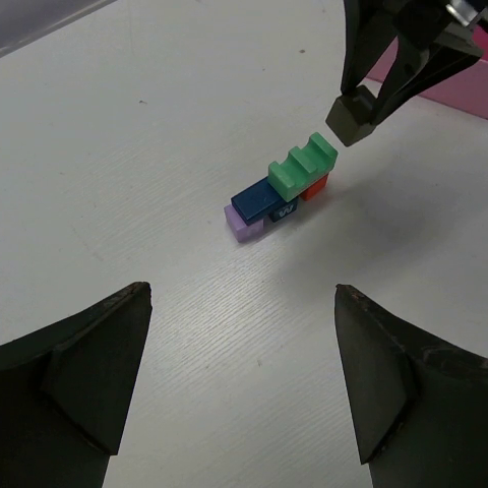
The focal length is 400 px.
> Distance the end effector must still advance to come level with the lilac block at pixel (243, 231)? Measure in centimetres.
Still 18cm.
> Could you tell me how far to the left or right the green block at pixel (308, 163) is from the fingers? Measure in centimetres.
Around 5cm right.
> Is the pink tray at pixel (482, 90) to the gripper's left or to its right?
Confirmed: right.
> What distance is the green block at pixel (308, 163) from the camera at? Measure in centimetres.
About 36cm.
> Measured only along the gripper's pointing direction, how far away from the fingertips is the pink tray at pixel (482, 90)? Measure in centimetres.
That'd be 32cm.
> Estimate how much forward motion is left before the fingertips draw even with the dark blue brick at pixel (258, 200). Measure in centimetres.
Around 19cm to go.
